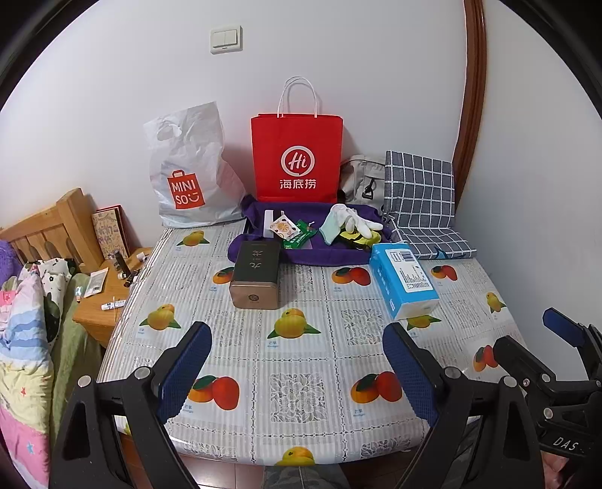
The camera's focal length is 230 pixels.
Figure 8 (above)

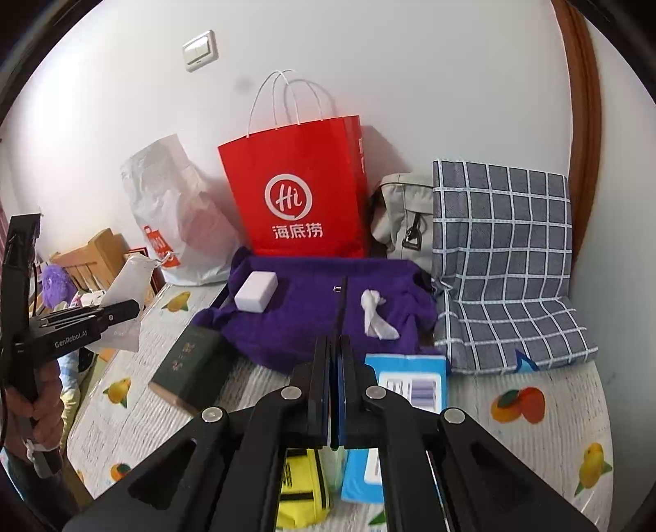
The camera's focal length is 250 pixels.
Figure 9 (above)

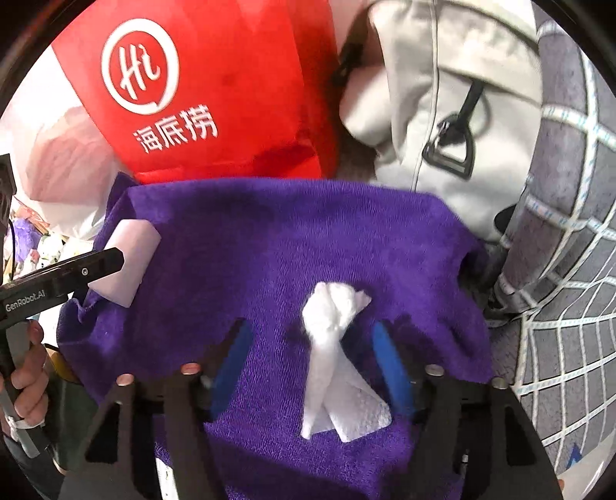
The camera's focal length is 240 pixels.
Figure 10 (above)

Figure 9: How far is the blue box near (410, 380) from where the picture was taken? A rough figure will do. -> The camera is 0.23 m from the blue box near (410, 380).
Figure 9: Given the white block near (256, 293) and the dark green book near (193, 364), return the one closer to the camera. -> The dark green book, I think.
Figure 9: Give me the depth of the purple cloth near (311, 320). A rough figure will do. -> Close to 0.39 m.
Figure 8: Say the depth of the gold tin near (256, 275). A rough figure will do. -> Maybe 0.38 m.
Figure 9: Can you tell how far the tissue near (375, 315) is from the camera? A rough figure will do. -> Depth: 0.35 m.
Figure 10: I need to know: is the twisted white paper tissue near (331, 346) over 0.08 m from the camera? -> yes
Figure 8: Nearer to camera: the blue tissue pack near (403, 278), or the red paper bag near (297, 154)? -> The blue tissue pack, I think.
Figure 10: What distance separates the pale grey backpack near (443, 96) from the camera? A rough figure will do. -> Close to 0.10 m.
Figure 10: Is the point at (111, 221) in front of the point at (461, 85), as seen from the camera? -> no
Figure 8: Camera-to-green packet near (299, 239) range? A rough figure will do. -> About 0.53 m.
